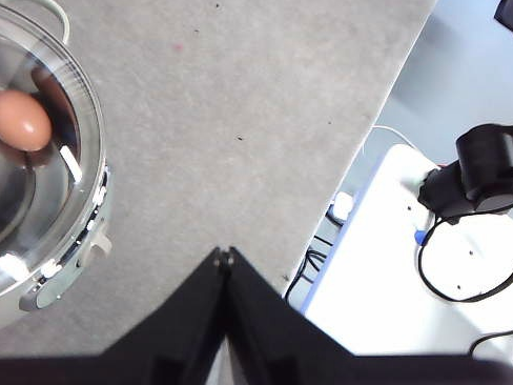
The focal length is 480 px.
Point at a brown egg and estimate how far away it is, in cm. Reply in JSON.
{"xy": [19, 121], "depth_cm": 40.0}
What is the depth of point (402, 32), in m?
0.694
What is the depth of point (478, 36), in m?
1.983
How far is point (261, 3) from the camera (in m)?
0.636
